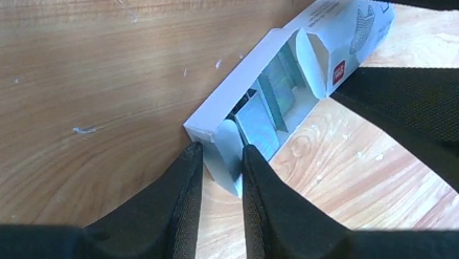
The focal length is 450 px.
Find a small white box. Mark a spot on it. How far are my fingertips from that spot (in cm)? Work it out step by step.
Where the fingertips would meet: pixel (219, 151), depth: about 14.9 cm
Small white box: pixel (306, 56), depth: about 16.4 cm
Ahead = object depth - fingertip depth = 16.4 - 14.9 = 1.5 cm
Right of the fingertips: about 3.2 cm
Down from the fingertips: about -3.2 cm
Straight-line distance = sqrt(ahead^2 + right^2 + down^2) = sqrt(1.5^2 + 3.2^2 + (-3.2)^2) = 4.8 cm
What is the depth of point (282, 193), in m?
0.098
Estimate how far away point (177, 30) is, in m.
0.140
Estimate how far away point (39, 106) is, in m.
0.112
